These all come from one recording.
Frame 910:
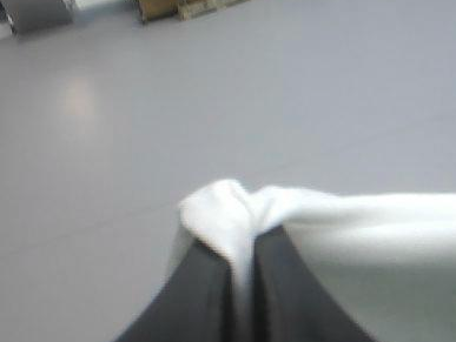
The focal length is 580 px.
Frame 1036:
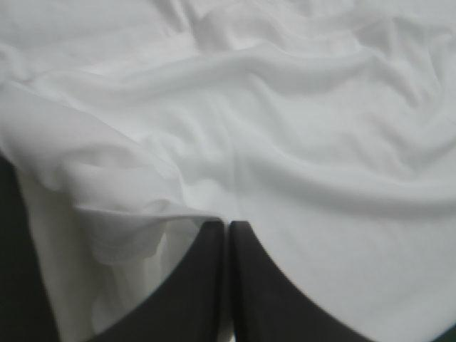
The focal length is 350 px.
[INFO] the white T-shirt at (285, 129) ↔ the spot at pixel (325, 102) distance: 1.9 inches
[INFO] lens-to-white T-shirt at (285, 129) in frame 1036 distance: 10.8 inches
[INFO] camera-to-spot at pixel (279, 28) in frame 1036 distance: 11.7 inches
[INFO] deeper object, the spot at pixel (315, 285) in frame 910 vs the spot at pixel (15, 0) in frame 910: the spot at pixel (15, 0) in frame 910
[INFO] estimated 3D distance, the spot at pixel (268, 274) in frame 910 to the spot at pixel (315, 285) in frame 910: 0.3 inches
